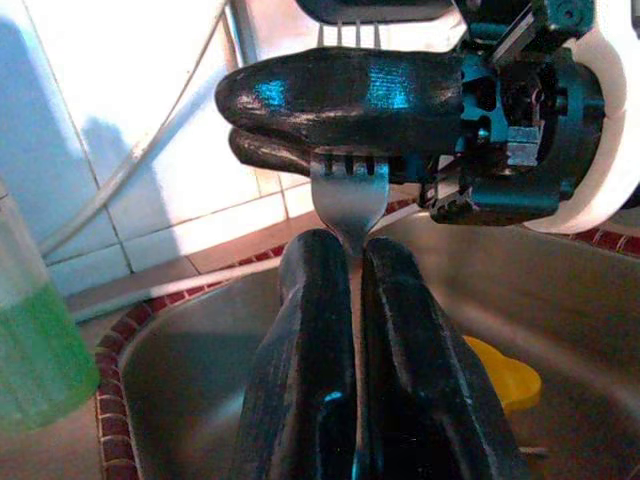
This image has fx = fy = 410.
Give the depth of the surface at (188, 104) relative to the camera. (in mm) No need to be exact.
418
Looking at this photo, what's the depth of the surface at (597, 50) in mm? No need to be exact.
112
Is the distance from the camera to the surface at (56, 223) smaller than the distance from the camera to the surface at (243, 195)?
yes
